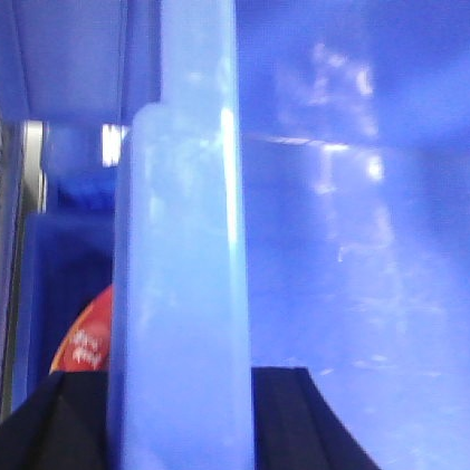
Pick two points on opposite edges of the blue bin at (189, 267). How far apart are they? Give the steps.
Actual size ≈ 2.1 cm
Endpoints: (116, 270), (246, 266)
Size in the image = √((246 − 116)² + (270 − 266)²) = 130 px
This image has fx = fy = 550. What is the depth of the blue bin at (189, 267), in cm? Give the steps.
Distance from the camera = focal length × actual size / size in the image = 550 × 2.1 / 130 = 8.9 cm
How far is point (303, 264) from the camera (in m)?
0.290
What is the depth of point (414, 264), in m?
0.300
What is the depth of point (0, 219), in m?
0.411
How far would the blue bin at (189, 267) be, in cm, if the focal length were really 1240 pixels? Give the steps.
Distance from the camera = focal length × actual size / size in the image = 1240 × 2.1 / 130 = 20.0 cm
